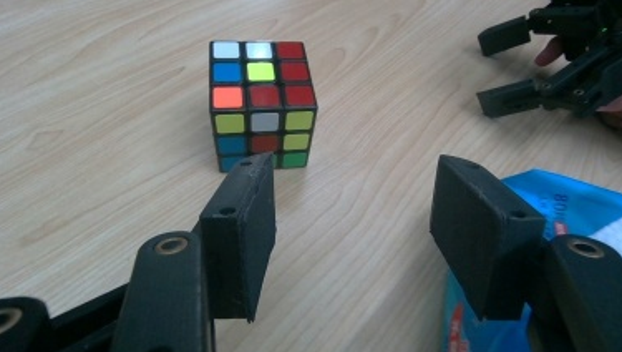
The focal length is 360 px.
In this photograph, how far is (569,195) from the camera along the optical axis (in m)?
0.161

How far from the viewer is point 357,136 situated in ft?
0.844

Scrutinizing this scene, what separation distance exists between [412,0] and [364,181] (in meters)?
0.235

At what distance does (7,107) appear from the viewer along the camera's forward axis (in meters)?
0.235

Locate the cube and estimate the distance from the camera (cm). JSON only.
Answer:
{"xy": [261, 107], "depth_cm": 18.6}

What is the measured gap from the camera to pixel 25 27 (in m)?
0.276

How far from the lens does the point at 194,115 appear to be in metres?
0.250

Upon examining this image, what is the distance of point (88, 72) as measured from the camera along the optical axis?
25.9 cm

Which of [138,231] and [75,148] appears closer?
[138,231]

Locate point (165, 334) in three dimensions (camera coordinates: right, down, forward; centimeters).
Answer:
(-2.1, 2.2, 5.2)

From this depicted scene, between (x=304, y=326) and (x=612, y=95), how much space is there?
24.7cm

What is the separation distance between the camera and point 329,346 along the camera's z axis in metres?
0.181

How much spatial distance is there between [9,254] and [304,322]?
15.4 centimetres

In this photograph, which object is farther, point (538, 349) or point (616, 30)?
point (616, 30)

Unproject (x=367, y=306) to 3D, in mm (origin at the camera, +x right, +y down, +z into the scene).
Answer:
(31, 70, 194)

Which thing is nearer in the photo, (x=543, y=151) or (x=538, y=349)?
(x=538, y=349)

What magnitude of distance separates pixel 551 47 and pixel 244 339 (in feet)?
1.075

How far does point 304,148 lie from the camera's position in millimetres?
218
